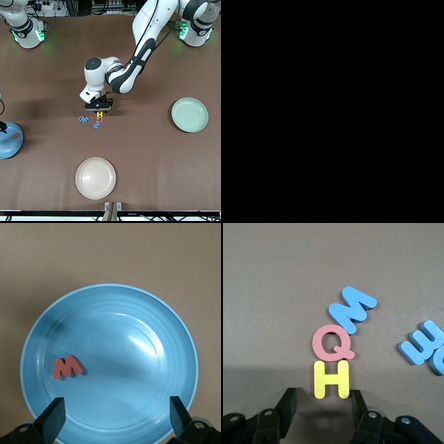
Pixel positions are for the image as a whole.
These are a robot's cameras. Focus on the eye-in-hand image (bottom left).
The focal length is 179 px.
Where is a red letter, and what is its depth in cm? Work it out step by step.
Pixel: (67, 367)
Edge pixels: (53, 369), (81, 363)
Apparent size = √((81 − 53)² + (369 − 363)²) = 29 px
Real size ≈ 3.2 cm
Depth = focal length × real size / apparent size = 179 × 3.2 / 29 = 19.8 cm
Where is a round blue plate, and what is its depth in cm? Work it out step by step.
Pixel: (174, 338)
Edge pixels: (20, 363), (197, 363)
Apparent size = 197 − 20 = 177 px
Real size ≈ 19.3 cm
Depth = focal length × real size / apparent size = 179 × 19.3 / 177 = 19.5 cm
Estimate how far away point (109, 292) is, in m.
0.20
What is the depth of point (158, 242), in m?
0.21
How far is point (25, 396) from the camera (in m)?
0.19
